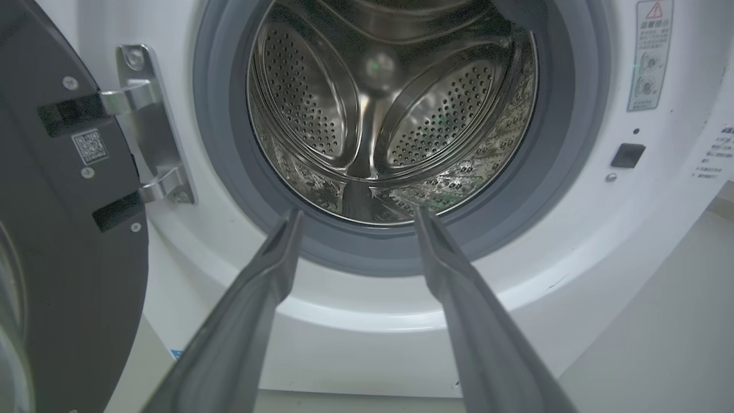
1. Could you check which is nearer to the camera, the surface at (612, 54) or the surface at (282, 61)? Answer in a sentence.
The surface at (612, 54) is closest.
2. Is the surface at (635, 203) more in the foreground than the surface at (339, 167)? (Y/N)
Y
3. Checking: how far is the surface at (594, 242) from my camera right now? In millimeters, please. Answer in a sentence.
The surface at (594, 242) sits about 288 mm away.
